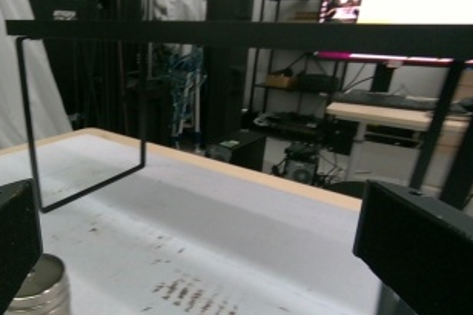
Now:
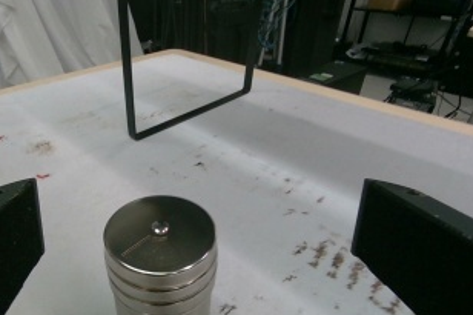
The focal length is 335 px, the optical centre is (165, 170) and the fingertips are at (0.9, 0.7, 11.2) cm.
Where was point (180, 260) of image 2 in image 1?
[42, 287]
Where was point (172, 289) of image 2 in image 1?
[38, 307]
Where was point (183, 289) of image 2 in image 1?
[45, 306]
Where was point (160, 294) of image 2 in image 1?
[29, 311]
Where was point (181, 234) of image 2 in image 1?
[43, 271]
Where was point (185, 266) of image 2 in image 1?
[45, 290]
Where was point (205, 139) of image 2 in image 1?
[101, 208]
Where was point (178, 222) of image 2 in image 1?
[43, 266]
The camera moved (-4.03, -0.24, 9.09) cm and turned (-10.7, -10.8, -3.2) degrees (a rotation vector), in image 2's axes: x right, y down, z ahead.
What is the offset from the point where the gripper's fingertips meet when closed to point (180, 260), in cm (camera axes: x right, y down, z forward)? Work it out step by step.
Match in image 1: (42, 287)
Lens distortion: small
Corrected for the turn = (42, 287) rotated by (10.7, 10.8, 3.2) degrees = (109, 212)
Shift in x = 109 - 180 = -71 px
Pixels from centre = 109 - 165 = -56 px
Depth = (focal length · move right - pixels from centre · move ahead) / shift = (335 · (-4.03) - (-56) · 9.09) / (-71) = (-1350.05 - (-509.04)) / (-71) = -841.01 / (-71) = 11.8 cm
Right of the camera = (x - centre x) · depth / focal length = (180 - 165) · 11.8 / 335 = 0.5 cm
Down from the camera = (y - centre y) · depth / focal length = (260 - 170) · 11.8 / 335 = 3.2 cm
From the fingertips = (right, down, depth) - fingertips = (0.5, 3.2, 11.8) - (0.9, 0.7, 11.2) = (-0.4, 2.5, 0.6) cm
Between the fingers? no
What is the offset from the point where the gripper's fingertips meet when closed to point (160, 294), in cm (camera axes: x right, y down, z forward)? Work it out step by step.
Match in image 1: (29, 311)
Lens distortion: small
Corrected for the turn = (29, 311) rotated by (10.7, 10.8, 3.2) degrees = (98, 231)
Shift in y = 231 - 294 = -63 px
Pixels from centre = 231 - 170 = 61 px
Depth = (focal length · move down - pixels from centre · move ahead) / shift = (335 · (-0.24) - 61 · 9.09) / (-63) = (-80.4 - 554.49) / (-63) = -634.89 / (-63) = 10.1 cm
Right of the camera = (x - centre x) · depth / focal length = (160 - 165) · 10.1 / 335 = -0.2 cm
Down from the camera = (y - centre y) · depth / focal length = (294 - 170) · 10.1 / 335 = 3.7 cm
From the fingertips = (right, down, depth) - fingertips = (-0.2, 3.7, 10.1) - (0.9, 0.7, 11.2) = (-1.1, 3.0, -1.1) cm
Between the fingers? no
